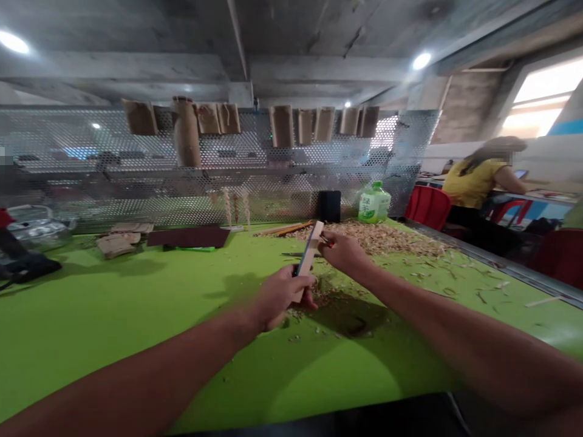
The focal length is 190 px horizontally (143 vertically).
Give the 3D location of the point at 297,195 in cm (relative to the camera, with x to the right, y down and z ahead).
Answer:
(2.3, -12.3, 78.7)

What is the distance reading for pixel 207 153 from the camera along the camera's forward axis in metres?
6.97

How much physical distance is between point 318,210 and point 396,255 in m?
0.35

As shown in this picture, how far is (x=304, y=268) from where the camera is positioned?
33.4cm

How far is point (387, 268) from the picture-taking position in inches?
18.31

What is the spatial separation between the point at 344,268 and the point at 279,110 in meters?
0.60

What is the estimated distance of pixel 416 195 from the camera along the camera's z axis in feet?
5.68

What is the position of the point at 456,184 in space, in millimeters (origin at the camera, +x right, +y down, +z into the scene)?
(1311, -361, 1594)

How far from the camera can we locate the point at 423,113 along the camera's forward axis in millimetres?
676

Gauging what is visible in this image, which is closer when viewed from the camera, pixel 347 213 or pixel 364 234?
pixel 364 234

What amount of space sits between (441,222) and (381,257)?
4.726ft

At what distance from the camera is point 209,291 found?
38.4 centimetres

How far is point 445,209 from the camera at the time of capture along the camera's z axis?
1530 mm

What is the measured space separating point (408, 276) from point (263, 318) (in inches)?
13.87

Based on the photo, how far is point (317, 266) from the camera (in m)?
0.47

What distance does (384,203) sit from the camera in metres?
0.71

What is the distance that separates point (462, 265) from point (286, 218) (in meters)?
0.56

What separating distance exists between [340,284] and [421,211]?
165.6 cm

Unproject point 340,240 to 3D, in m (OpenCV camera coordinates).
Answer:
(0.091, 0.055, 0.362)
